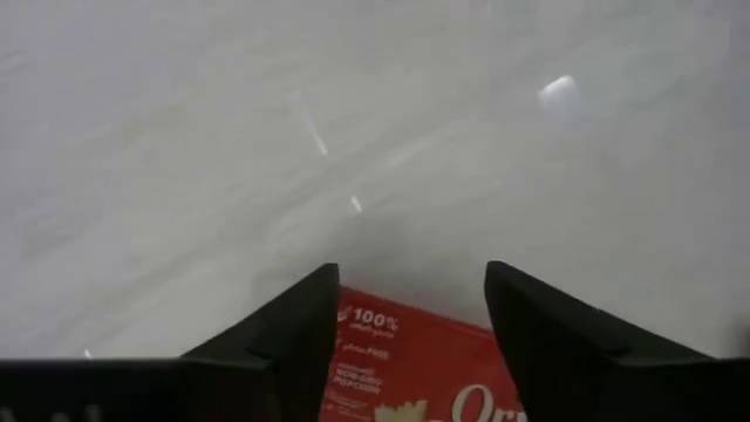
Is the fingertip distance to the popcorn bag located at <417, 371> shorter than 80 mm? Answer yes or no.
yes
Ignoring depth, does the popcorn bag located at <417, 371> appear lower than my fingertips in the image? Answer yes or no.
yes
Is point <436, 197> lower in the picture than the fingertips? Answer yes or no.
no
